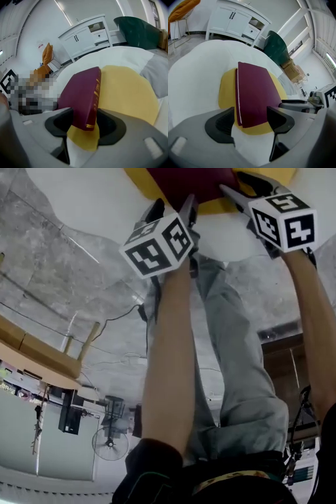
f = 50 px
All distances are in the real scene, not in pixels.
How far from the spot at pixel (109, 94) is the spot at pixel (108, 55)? 13.7 inches.
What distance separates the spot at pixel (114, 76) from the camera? 6.7 inches.
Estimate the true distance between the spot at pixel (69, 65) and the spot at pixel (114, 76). 18.2 inches.
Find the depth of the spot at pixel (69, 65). 19.9 inches.
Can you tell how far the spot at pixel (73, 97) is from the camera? 5.2 inches.
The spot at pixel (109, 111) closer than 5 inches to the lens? Yes.
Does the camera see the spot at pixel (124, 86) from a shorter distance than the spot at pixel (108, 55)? Yes.
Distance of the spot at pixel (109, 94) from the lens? 5.4 inches.
